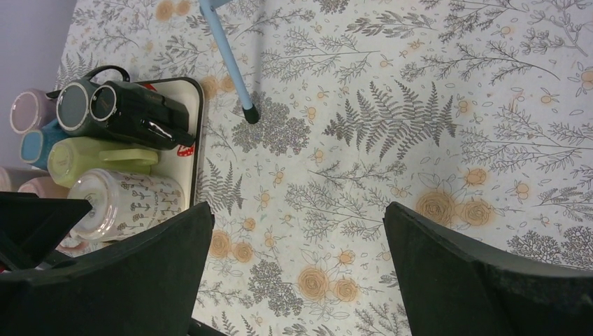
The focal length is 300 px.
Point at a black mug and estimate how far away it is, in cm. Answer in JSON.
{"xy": [140, 115], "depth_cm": 39.1}
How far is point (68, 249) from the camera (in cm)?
53.0
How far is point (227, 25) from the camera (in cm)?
46.9
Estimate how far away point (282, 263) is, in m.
0.40
